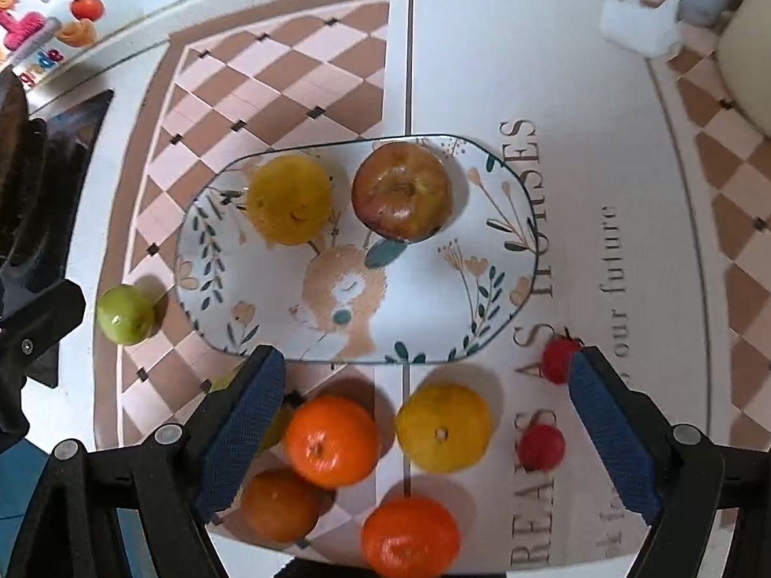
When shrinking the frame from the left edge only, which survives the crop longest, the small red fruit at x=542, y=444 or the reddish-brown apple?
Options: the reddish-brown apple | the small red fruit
the small red fruit
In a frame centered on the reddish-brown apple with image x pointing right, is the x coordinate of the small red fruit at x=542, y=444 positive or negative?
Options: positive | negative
positive
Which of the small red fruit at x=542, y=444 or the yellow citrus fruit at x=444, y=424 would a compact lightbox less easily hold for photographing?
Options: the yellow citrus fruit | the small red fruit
the yellow citrus fruit
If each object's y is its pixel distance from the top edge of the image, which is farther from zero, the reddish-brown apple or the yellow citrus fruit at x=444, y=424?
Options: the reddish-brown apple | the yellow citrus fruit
the yellow citrus fruit
